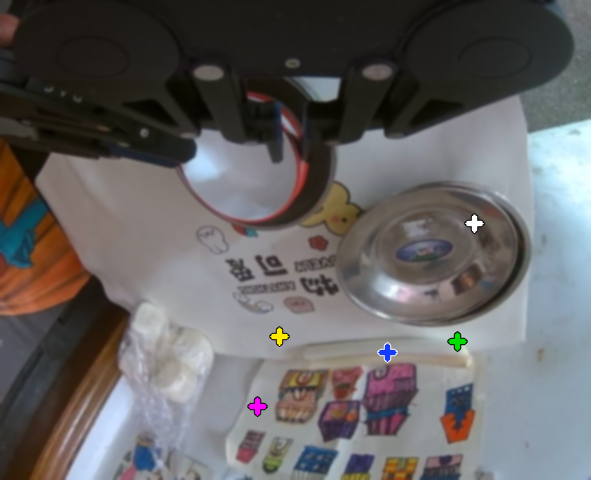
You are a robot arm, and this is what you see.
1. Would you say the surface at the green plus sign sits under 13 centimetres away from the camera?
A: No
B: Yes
A
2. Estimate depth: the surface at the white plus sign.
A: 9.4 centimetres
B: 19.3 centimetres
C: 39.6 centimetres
B
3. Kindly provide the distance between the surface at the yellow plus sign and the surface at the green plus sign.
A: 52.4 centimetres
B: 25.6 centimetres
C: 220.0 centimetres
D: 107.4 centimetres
B
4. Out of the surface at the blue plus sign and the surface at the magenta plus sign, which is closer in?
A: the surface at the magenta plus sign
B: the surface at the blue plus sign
B
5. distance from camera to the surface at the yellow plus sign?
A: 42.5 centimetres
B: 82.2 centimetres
A
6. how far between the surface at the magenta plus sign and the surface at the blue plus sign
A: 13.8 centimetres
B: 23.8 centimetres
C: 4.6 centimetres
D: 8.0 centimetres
B
